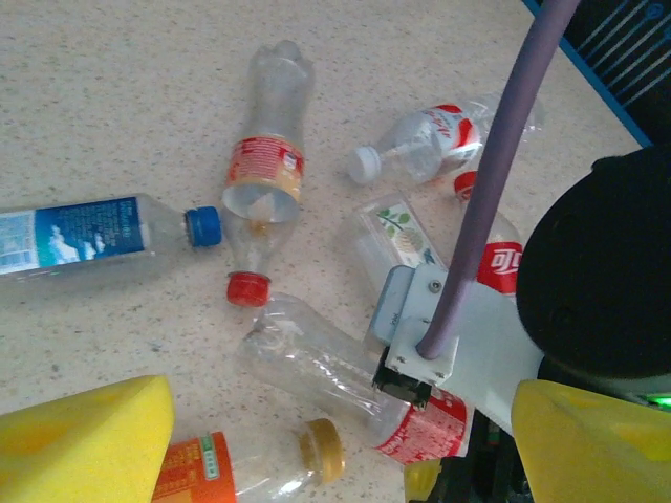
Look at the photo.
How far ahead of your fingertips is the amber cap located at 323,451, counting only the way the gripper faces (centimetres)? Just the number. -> 10.8
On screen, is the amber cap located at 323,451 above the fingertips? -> no
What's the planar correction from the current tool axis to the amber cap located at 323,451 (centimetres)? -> 1.1 left / 16.2 down
